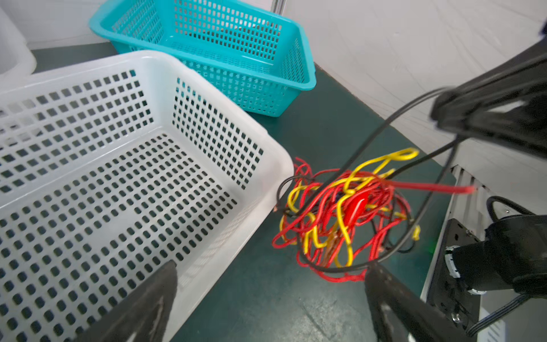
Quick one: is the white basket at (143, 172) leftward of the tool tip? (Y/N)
Y

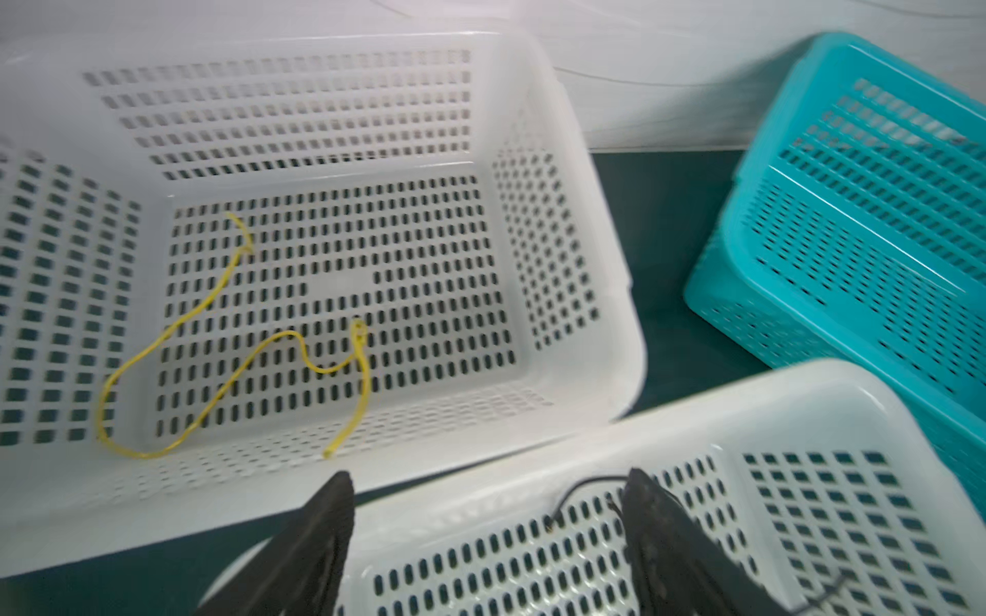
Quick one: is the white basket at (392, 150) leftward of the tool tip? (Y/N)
Y

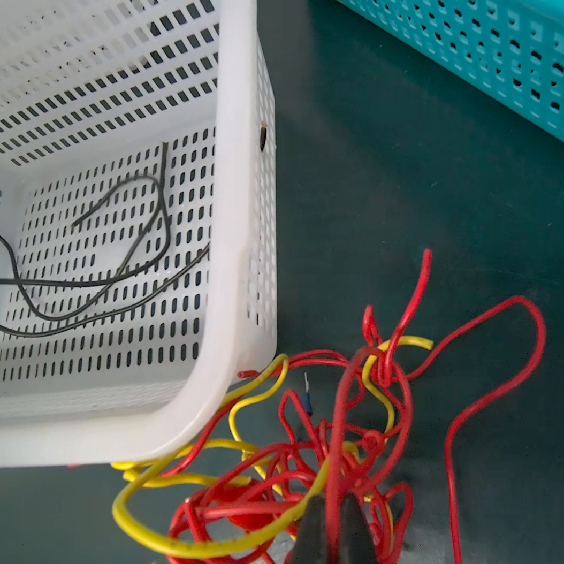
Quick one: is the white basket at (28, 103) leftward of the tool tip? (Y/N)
Y

